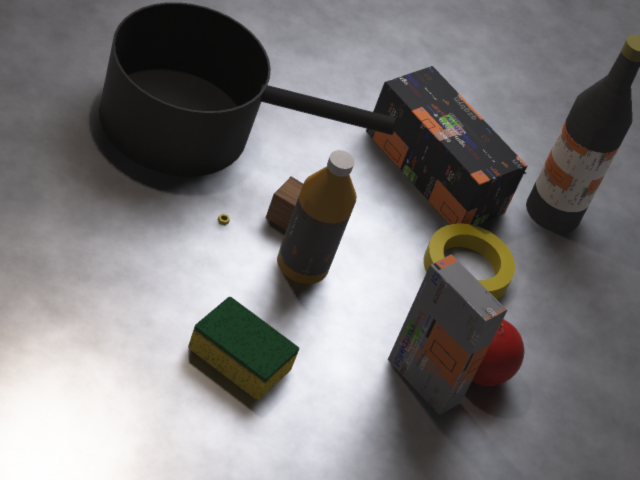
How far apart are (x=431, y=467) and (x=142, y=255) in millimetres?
428

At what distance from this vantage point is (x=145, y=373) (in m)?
2.123

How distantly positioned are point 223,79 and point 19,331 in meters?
0.510

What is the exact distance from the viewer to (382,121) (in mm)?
2301

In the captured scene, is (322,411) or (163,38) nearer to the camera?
(322,411)

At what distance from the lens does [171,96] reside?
2437 millimetres

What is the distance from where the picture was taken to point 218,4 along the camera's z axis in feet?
8.508

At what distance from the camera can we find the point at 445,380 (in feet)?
7.093

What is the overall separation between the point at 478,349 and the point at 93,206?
0.506 m

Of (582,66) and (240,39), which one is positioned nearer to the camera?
(240,39)

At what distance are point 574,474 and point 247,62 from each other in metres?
0.673

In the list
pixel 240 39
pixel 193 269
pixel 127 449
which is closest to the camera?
pixel 127 449

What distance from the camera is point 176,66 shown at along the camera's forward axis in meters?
2.468

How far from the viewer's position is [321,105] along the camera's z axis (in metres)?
2.314

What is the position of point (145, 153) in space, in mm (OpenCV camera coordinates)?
(-216, -107, 2327)

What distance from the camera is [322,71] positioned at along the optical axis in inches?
100.56

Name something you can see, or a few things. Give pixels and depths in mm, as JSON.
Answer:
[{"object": "bottle", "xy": [319, 221], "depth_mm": 2202}, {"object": "box", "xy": [446, 334], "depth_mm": 2131}]

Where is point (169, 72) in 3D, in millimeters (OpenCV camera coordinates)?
(-197, -220, 2467)
